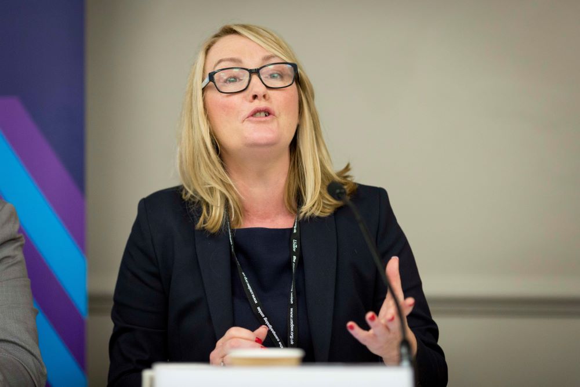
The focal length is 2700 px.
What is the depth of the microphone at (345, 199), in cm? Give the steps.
Edges: (334, 181), (413, 365)
True span across the view ~ 24.2 cm
Apparent span = sqrt((413 - 334)**2 + (365 - 181)**2) = 200 px
Distance = focal length * true span / apparent span = 2700 * 24.2 / 200 = 326.7 cm
